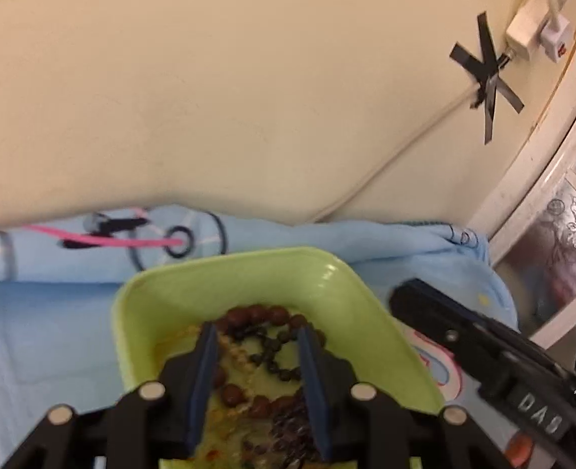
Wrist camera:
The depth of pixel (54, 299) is 163 millimeters.
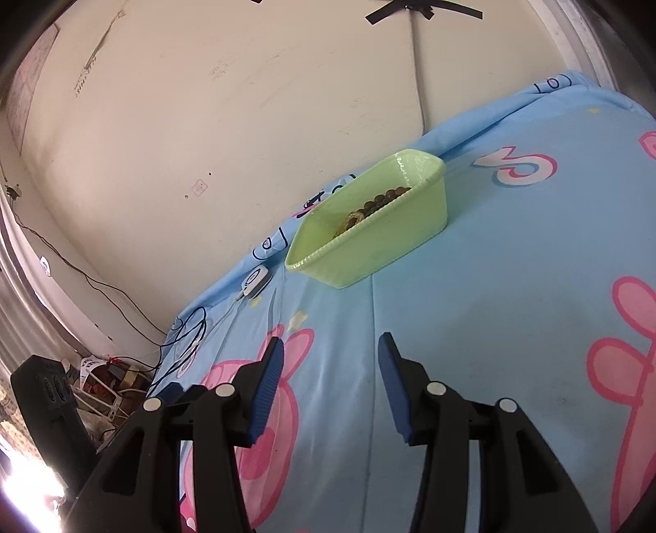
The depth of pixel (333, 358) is 187 millimeters.
